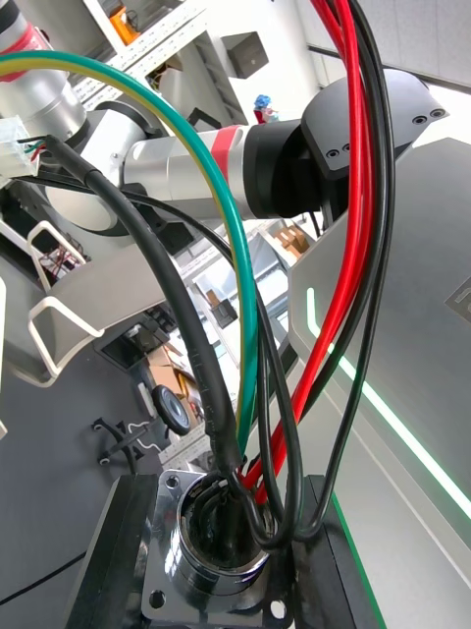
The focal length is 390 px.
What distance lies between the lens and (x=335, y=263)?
7.77 inches

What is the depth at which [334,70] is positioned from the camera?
300.5 centimetres

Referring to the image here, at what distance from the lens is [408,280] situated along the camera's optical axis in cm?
16.5

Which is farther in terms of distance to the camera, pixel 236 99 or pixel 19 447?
pixel 236 99

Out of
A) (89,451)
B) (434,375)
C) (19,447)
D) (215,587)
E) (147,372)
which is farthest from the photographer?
(147,372)

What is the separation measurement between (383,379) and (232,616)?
0.11 m

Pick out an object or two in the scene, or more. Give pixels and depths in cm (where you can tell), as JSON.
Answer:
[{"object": "socket", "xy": [210, 551], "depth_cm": 8.6}, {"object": "green wire", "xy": [210, 177]}, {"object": "wire harness", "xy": [224, 432]}]

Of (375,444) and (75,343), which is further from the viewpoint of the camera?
(75,343)

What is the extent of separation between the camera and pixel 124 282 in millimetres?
1511

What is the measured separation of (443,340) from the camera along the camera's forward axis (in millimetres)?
146

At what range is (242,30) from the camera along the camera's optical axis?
252.0 centimetres

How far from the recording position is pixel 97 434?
112.27 inches

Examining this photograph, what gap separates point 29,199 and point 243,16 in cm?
185.3

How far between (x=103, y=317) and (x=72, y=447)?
58.03 inches

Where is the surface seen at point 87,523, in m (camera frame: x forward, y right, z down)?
(2.292, -0.867, 1.265)

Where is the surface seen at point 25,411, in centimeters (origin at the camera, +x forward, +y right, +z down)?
(199.8, -108.3, 51.4)

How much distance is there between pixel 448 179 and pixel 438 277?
0.152 feet

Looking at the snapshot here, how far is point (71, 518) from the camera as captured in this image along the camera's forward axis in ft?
7.06
